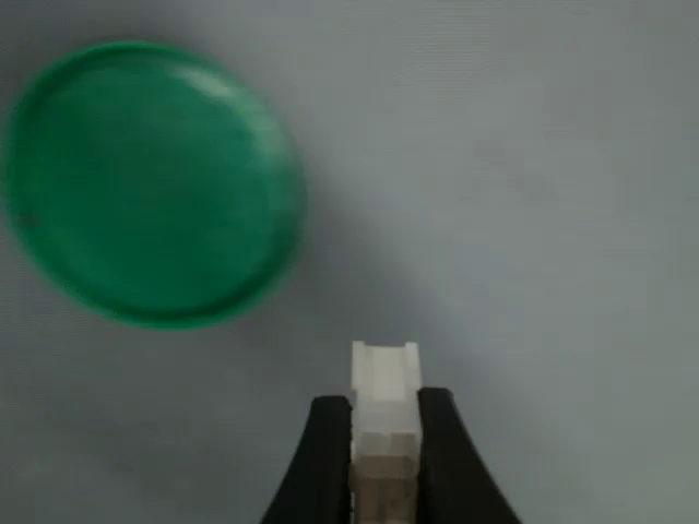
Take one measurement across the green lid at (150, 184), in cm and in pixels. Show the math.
True size: about 9.0 cm
Opposite edges: (28, 88), (275, 282)
Size in the image = sqrt((275 - 28)^2 + (282 - 88)^2) = 314 px
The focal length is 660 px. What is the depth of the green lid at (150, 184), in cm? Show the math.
Depth = focal length * true size / size in the image = 660 * 9.0 / 314 = 18.9 cm
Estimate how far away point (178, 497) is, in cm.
24.2
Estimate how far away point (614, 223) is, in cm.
22.2
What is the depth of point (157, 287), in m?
0.211
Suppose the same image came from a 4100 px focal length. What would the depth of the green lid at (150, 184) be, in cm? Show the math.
Depth = focal length * true size / size in the image = 4100 * 9.0 / 314 = 117.5 cm
